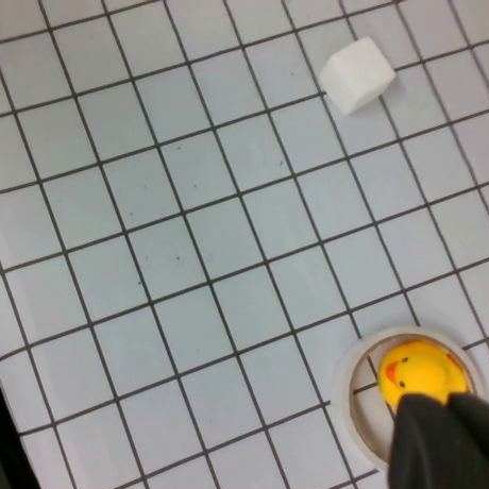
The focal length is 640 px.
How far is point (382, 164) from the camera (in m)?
0.442
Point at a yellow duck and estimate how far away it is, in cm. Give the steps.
Location: (416, 370)
Endpoints: (378, 379), (460, 365)
Apparent size = sqrt((460 - 378)**2 + (379 - 365)**2) = 83 px
Actual size ~ 5.3 cm
Depth = focal length * actual size / apparent size = 640 * 5.3 / 83 = 40.9 cm
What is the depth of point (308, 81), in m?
0.449
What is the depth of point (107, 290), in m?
0.404
